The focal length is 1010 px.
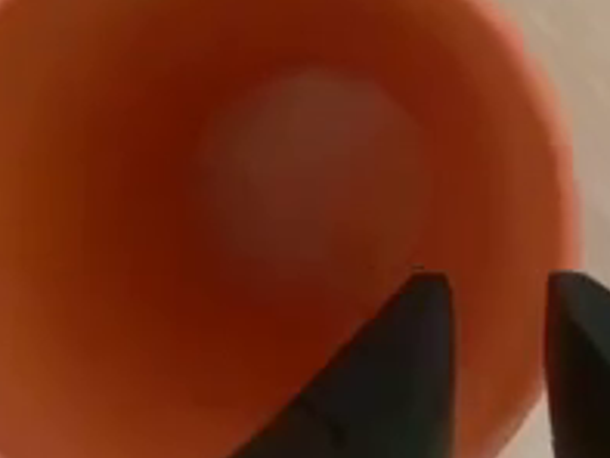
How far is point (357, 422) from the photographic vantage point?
0.07m

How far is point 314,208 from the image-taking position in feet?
0.66

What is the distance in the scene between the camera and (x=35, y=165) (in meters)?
0.14

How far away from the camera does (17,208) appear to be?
5.56 inches

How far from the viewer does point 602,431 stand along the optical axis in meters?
0.08

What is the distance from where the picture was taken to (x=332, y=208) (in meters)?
0.20

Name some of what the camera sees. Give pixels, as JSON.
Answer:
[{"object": "orange-red cup", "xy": [224, 196]}]

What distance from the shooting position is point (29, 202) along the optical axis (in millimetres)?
145
